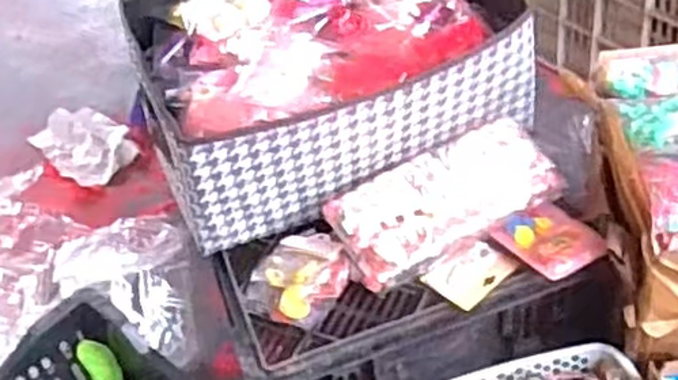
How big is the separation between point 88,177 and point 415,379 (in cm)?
69.4

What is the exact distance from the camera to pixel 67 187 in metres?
1.27

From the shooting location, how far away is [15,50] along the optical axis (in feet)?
5.33

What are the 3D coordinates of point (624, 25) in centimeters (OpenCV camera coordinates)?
(42.0, -24.3, 123.2)

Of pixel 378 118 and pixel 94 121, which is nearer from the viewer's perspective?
pixel 378 118

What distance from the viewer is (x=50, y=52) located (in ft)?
5.28

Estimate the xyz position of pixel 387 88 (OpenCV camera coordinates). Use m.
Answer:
(0.048, -0.099, 0.825)

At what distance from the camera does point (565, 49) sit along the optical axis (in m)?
1.35

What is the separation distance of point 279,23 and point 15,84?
806 millimetres

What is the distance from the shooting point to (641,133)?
848mm

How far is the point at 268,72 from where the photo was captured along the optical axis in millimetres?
849

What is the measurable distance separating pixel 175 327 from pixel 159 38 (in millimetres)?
356

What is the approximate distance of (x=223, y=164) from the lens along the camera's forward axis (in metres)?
0.82

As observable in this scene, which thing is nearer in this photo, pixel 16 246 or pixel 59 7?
pixel 16 246

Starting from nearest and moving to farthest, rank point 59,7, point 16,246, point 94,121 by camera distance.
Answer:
1. point 16,246
2. point 94,121
3. point 59,7

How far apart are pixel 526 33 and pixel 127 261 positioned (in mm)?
555

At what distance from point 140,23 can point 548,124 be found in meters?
0.65

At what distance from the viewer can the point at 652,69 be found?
93.1 centimetres

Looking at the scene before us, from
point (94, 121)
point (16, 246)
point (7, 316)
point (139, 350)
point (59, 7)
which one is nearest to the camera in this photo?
point (139, 350)

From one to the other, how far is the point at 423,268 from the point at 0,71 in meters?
1.07

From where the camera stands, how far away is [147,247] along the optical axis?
0.96m

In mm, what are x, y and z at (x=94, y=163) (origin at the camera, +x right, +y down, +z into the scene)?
(-389, -43, 1350)

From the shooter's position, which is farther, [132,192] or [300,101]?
[132,192]
